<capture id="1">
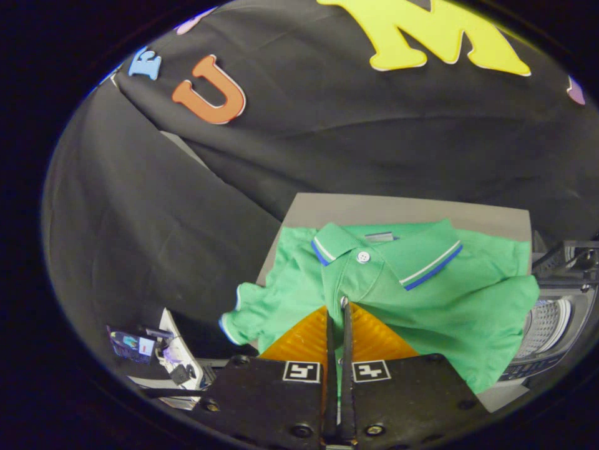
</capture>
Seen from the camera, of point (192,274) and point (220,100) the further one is point (192,274).
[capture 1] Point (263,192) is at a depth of 1.121 meters.
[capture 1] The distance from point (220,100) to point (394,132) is 0.591 meters.
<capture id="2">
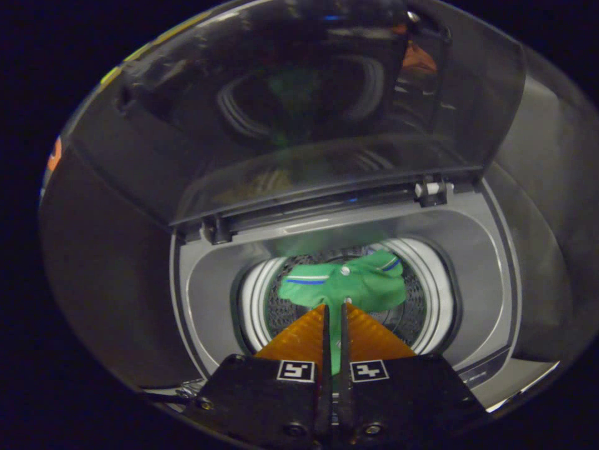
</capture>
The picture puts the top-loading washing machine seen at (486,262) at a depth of 0.122 meters.
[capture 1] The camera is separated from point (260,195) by 1.147 meters.
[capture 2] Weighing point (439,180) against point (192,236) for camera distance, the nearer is point (439,180).
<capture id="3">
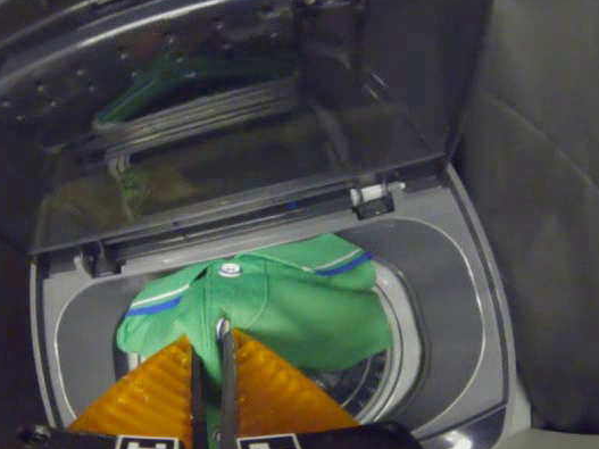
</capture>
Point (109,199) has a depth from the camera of 0.222 meters.
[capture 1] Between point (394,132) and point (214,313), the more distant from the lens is point (214,313).
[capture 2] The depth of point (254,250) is 0.217 meters.
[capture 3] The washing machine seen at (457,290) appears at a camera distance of 0.248 meters.
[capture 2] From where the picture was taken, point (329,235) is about 0.193 meters away.
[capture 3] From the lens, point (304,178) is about 0.254 meters away.
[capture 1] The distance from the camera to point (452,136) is 0.396 meters.
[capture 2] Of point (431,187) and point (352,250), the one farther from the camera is point (352,250).
